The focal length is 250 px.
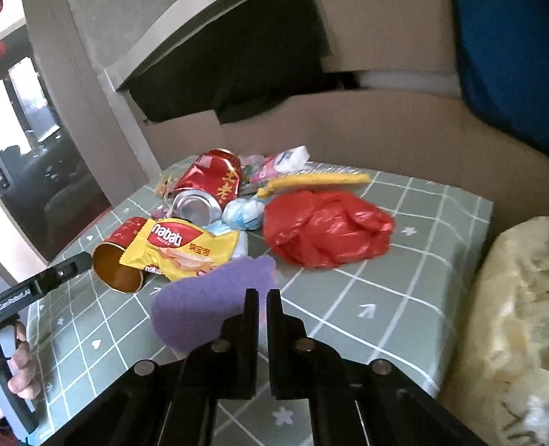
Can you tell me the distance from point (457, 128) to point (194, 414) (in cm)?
31.7

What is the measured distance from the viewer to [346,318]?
173 mm

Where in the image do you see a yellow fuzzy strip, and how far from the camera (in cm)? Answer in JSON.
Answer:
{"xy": [319, 180], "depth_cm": 20.4}

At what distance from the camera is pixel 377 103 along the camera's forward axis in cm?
25.9

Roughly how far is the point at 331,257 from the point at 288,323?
0.11 m

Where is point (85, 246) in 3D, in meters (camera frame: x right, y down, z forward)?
(-0.365, 0.044, 0.378)

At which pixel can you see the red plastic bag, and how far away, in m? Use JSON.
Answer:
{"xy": [323, 228], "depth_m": 0.181}

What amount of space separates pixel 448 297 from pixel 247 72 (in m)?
0.38

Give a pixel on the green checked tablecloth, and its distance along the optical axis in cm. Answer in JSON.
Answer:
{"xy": [423, 216], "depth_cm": 22.8}

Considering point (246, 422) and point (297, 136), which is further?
point (297, 136)

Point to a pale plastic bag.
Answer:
(523, 321)

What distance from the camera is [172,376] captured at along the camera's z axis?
0.206 feet

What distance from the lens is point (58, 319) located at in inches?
9.39

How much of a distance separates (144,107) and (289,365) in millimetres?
771

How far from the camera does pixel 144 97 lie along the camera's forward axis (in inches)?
22.51

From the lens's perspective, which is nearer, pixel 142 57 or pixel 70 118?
pixel 142 57

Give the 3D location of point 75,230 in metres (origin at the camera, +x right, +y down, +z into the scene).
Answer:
(-1.089, 0.031, 1.040)

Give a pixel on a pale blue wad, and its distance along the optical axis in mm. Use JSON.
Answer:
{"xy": [243, 212], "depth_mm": 258}

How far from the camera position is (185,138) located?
0.61 meters

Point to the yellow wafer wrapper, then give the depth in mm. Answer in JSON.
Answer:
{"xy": [181, 249], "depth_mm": 210}

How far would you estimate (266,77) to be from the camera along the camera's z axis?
0.32 m

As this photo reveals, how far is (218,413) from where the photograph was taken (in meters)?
0.13

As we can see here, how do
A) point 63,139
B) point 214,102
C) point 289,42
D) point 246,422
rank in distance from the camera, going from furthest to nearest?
point 63,139 > point 214,102 > point 289,42 > point 246,422
